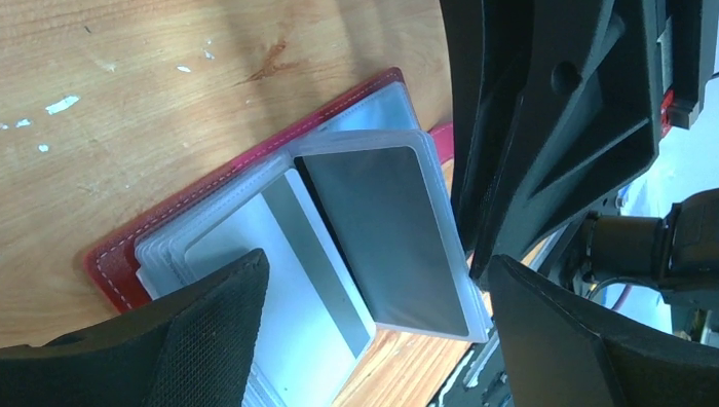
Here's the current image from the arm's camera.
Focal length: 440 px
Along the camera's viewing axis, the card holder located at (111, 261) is 136 mm out.
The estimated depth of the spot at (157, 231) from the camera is 139 mm.
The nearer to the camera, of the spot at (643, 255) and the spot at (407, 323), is the spot at (407, 323).
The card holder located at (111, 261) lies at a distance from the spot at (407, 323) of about 117 mm.
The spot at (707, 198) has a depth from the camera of 330 mm.
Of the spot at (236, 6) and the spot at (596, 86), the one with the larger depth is the spot at (236, 6).
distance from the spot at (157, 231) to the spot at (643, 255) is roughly 370 mm
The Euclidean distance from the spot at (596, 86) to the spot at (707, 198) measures 272 mm.
